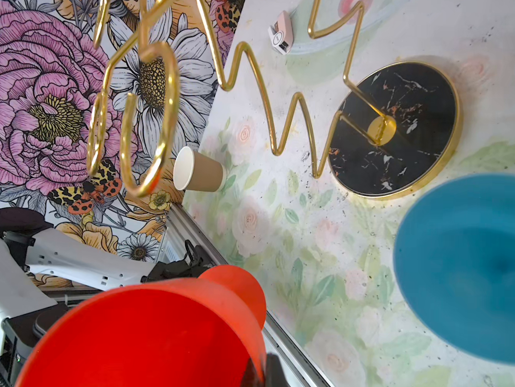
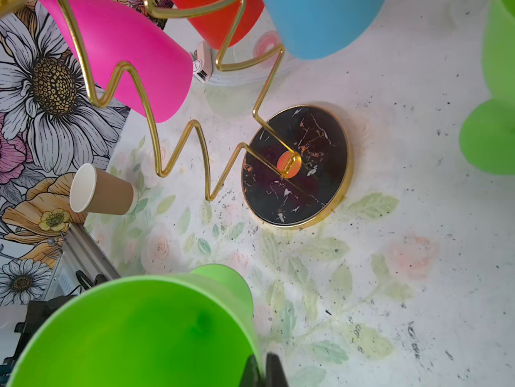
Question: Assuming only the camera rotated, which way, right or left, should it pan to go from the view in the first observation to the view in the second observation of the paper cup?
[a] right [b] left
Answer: a

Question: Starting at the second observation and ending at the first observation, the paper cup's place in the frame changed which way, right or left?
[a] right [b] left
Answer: a

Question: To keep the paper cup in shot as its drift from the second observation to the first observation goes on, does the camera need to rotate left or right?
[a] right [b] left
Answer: a

